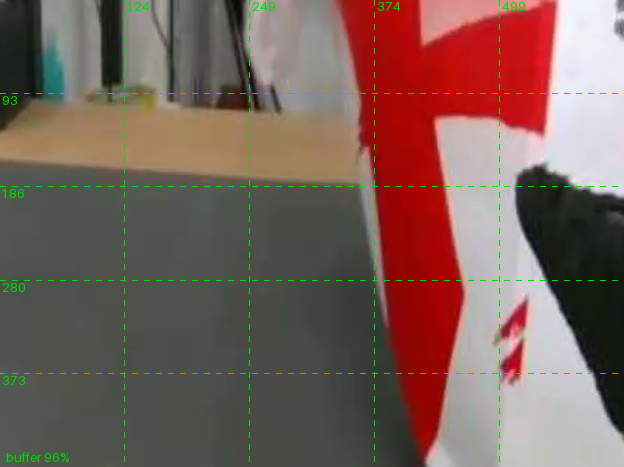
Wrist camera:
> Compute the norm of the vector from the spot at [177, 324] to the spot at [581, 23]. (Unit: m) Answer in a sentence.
I get 0.277 m.
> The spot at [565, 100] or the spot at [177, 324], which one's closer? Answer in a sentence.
The nearer one is the spot at [565, 100].
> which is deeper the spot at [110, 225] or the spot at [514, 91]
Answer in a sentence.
That would be the spot at [110, 225].
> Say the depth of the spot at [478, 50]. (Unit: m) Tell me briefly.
Looks like 0.237 m.
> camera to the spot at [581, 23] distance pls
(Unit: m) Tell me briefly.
0.226 m, roughly.
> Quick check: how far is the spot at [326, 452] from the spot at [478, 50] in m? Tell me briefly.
Roughly 0.179 m in a straight line.
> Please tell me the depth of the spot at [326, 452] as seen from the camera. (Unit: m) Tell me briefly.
Roughly 0.354 m from the viewpoint.
